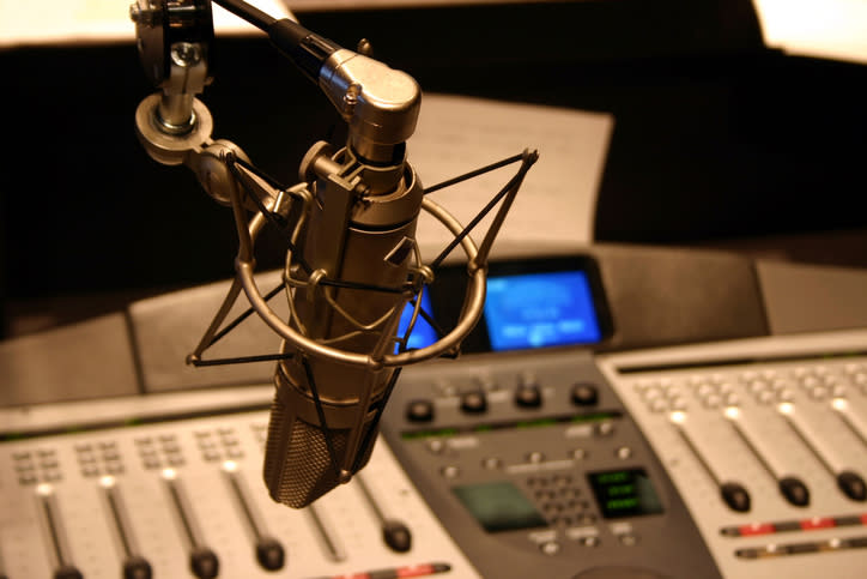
**Distance of the screen bezel at (x=517, y=266) relative to the condenser microphone at (x=358, y=267) (cm)? Write numbers in words.**
Fifty-two centimetres

**If you measured straight from the paper sheet at (x=501, y=139) to the lcd display at (x=540, y=311) with a ruler, what would you get (cm)? Write numbers in words.**
Fourteen centimetres

**What's the physical length of the lcd display at (x=540, y=311) (cm)? Write numbers in words.**
Nine centimetres

